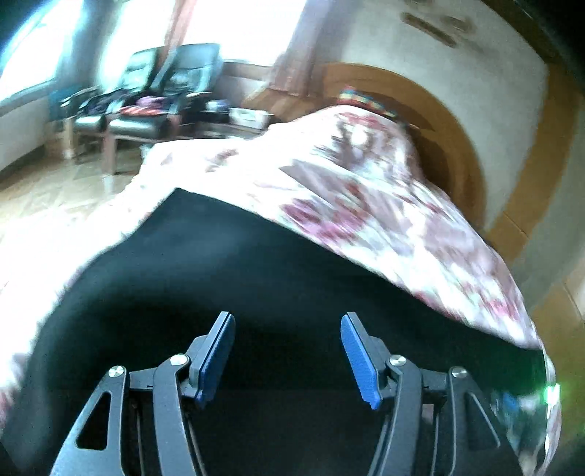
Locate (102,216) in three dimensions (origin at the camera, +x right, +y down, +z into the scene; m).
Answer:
(-0.323, -0.068, 0.289)

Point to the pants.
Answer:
(238,275)

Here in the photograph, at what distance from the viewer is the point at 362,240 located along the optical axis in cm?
41.9

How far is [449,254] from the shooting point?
518mm

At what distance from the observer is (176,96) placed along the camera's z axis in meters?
1.136

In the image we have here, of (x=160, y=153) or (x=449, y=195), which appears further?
(x=449, y=195)

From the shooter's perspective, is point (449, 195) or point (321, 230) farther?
point (449, 195)

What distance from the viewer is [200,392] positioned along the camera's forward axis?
0.215 ft

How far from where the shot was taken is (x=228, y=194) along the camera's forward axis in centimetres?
33.4

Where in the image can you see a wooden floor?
[55,190]

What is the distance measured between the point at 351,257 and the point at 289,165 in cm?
24.3

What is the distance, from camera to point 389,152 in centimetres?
104.8

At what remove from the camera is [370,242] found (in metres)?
0.432

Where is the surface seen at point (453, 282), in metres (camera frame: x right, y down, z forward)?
(0.386, 0.063, 0.416)

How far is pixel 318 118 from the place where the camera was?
1.075 meters

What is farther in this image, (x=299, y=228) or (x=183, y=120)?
(x=183, y=120)

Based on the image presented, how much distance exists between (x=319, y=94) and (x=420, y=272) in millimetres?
1452

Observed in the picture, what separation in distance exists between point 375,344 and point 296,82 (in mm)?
1640

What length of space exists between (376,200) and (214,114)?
1414 millimetres
